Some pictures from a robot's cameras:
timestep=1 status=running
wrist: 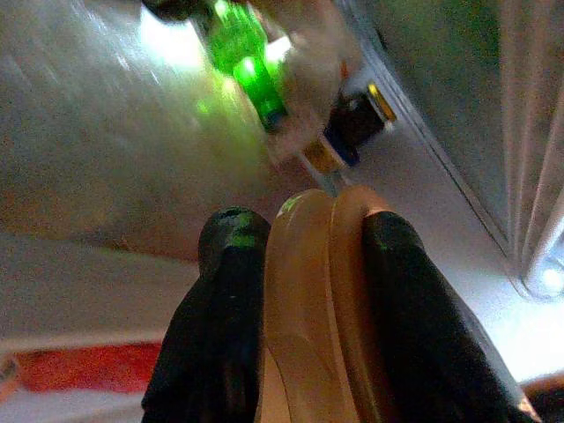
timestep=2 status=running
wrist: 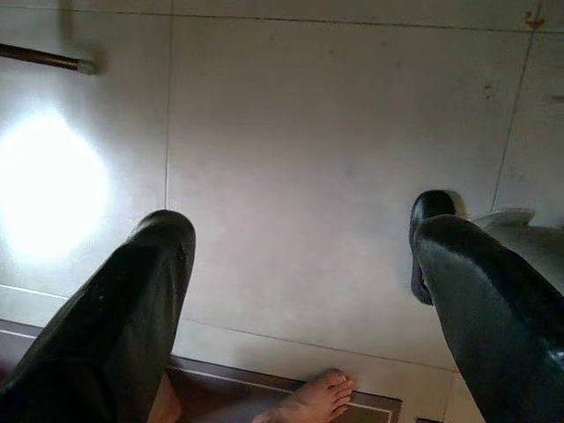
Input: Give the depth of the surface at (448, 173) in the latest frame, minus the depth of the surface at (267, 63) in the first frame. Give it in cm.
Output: 22
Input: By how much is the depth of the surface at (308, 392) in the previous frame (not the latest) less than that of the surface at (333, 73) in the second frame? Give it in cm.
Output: 53
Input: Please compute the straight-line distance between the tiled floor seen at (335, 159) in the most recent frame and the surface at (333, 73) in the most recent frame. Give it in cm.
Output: 14
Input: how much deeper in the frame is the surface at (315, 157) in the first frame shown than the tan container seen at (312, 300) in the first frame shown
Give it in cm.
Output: 42
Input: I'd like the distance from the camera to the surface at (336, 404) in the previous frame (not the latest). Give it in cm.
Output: 7
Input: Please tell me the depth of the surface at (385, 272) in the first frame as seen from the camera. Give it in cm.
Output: 7
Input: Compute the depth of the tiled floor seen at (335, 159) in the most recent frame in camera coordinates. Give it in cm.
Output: 62
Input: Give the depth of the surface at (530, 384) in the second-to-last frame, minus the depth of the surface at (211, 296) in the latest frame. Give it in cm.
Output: -31
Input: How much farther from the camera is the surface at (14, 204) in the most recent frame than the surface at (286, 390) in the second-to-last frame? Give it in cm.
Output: 67
